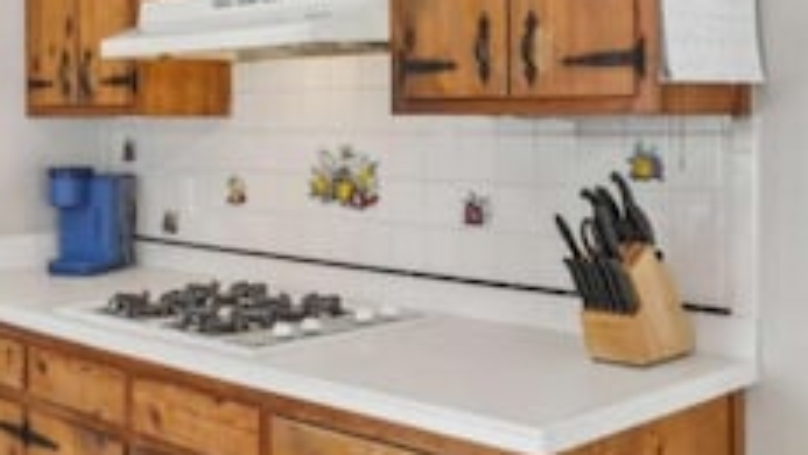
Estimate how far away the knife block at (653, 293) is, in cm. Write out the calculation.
Opposite edges: (637, 244), (637, 368)
Actual size ≈ 22.6 cm
Size in pixels = 368 - 244 = 124 px
Focal length ≈ 1160 px
Depth = focal length · actual size / size in pixels = 1160 · 22.6 / 124 = 211.4 cm
